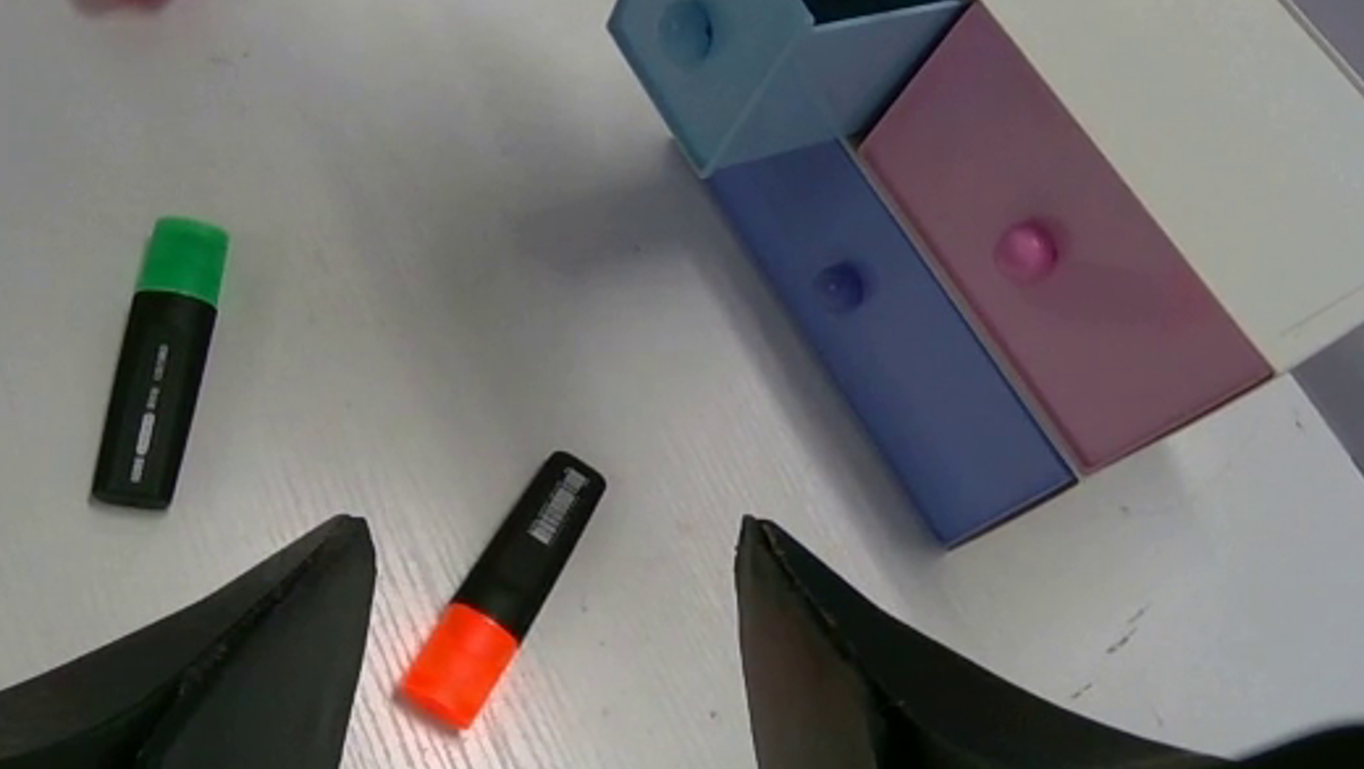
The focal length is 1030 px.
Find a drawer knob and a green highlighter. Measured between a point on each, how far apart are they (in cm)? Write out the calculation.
Drawer knob: at (685, 22), depth ≈ 33.7 cm
Green highlighter: at (171, 311), depth ≈ 34.6 cm
Gap in the image plane ≈ 19.7 cm
Depth gap = 34.6 - 33.7 = 0.9 cm
Distance = √(gap in the image plane² + depth gap²) = √(19.7² + 0.9²) = 19.7 cm
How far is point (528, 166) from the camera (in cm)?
44.7
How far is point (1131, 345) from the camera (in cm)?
33.3
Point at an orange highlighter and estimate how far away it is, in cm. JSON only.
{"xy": [481, 631], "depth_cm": 33.2}
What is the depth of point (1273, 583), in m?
0.488
